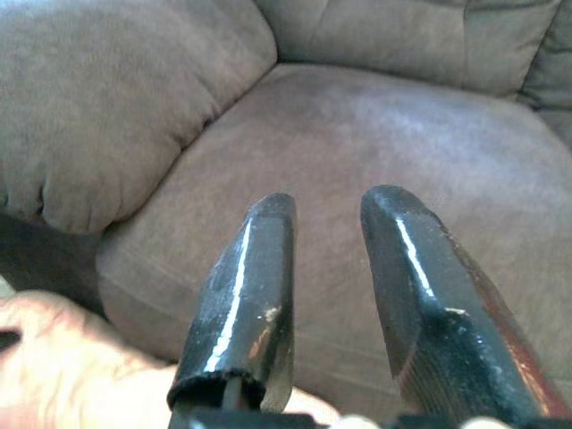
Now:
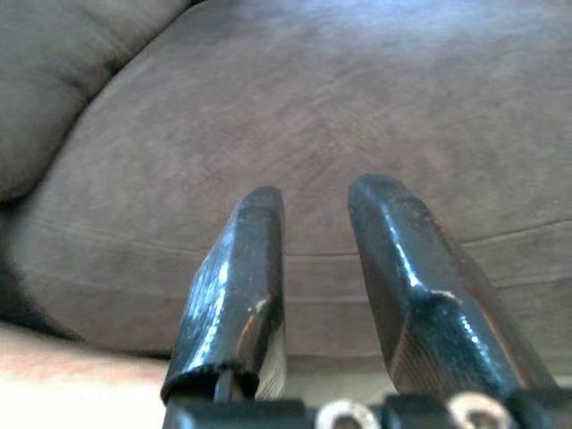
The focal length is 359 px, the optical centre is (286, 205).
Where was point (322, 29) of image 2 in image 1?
[380, 153]
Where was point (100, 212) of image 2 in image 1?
[176, 254]
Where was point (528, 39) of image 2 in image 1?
[533, 219]
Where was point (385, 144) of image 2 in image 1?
hidden
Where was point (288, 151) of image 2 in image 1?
[328, 255]
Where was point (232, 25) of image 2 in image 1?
[310, 119]
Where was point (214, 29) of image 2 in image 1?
[294, 116]
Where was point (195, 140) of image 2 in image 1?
hidden
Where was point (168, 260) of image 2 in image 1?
hidden
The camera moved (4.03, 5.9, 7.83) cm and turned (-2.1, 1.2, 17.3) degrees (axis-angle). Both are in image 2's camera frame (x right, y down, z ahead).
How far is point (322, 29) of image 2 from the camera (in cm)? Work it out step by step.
Match in image 1: (380, 153)
Lens distortion: small
Corrected for the turn = (380, 153) rotated by (2.1, -1.2, -17.3) degrees = (351, 115)
Disparity in y = 115 - 29 = 86 px
Pixels from centre = 115 - 205 = -90 px
Depth = (focal length · move down - pixels from centre · move ahead) / disparity = (359 · 5.9 - (-90) · 7.83) / 86 = (2118.1 - (-704.7)) / 86 = 2822.8 / 86 = 32.8 cm
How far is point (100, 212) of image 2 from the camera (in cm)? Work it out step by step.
Match in image 1: (176, 254)
Lens distortion: small
Corrected for the turn = (176, 254) rotated by (2.1, -1.2, -17.3) degrees = (186, 273)
Disparity in x = 186 - 100 = 86 px
Pixels from centre = 186 - 286 = -100 px
Depth = (focal length · move right - pixels from centre · move ahead) / disparity = (359 · 4.03 - (-100) · 7.83) / 86 = (1446.77 - (-783)) / 86 = 2229.77 / 86 = 25.9 cm
